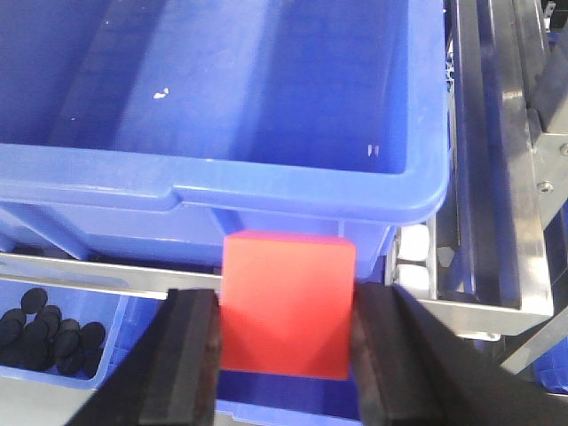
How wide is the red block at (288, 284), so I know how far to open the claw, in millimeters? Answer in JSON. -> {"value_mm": 33}
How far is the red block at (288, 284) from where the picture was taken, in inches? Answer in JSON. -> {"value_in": 4.2}
